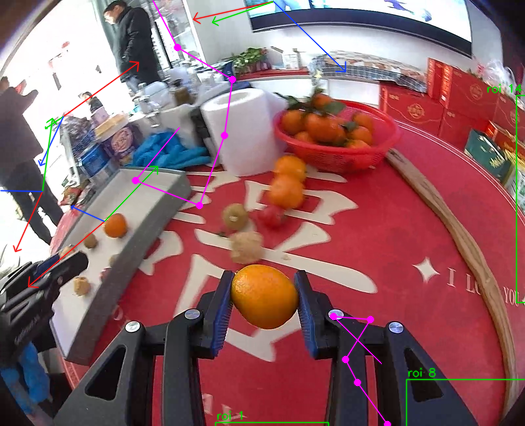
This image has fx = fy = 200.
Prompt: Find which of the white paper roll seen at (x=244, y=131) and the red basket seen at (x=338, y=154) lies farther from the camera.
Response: the white paper roll

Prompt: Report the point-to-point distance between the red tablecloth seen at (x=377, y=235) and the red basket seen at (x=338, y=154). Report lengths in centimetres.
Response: approx. 8.8 cm

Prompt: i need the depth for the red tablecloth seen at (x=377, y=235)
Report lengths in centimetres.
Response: approx. 17.0 cm

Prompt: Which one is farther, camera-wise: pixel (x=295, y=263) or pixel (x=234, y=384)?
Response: pixel (x=295, y=263)

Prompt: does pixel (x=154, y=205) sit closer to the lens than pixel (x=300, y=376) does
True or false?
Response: false

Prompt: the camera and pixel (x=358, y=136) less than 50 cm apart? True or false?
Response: true

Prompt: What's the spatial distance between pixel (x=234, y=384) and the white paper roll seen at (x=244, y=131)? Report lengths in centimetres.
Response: approx. 24.6 cm

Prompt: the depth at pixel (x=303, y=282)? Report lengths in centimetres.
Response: approx. 10.1 cm

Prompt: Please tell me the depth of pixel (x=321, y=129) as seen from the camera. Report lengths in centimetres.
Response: approx. 20.2 cm

